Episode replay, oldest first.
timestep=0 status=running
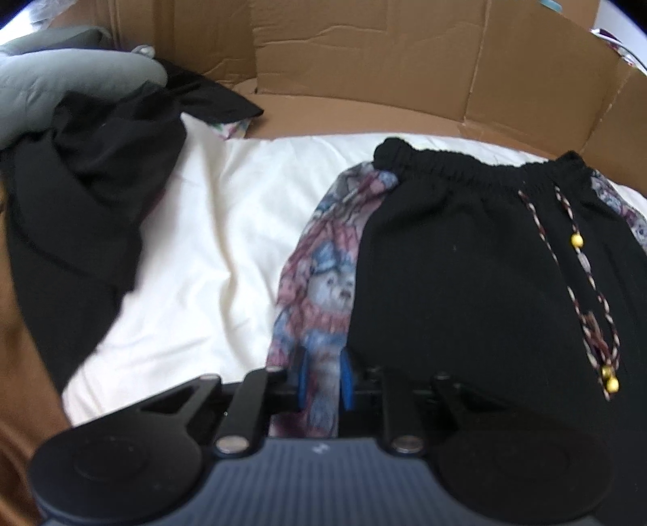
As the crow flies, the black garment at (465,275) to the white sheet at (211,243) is 171 millimeters.
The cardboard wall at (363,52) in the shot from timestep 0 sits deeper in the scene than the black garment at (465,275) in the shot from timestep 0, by 157 millimeters.
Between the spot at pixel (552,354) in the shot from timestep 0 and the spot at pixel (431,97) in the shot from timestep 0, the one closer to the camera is the spot at pixel (552,354) in the shot from timestep 0.
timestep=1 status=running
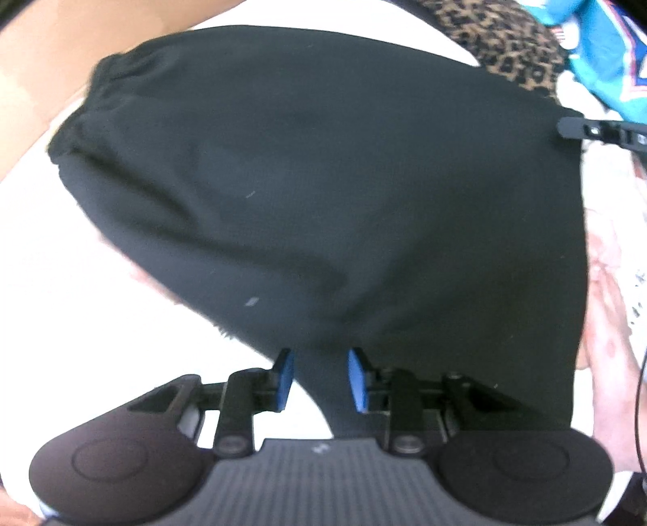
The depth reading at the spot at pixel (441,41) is 324 millimeters.
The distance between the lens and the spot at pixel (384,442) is 64 millimeters.
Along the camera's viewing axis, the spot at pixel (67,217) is 283 millimeters out.
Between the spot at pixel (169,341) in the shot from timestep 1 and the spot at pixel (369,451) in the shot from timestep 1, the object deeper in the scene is the spot at pixel (169,341) in the shot from timestep 1.
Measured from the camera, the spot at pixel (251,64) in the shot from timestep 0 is 387 millimeters away.
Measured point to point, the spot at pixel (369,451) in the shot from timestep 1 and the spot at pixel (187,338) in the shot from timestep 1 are 248 millimeters apart.
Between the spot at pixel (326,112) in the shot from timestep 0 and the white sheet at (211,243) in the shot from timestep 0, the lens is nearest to the white sheet at (211,243) in the shot from timestep 0.
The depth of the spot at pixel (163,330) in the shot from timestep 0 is 171 millimeters.
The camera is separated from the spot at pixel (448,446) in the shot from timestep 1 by 58 millimeters.
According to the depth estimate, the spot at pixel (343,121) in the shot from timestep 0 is 343 millimeters from the camera.
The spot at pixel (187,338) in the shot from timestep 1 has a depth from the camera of 265 millimeters.
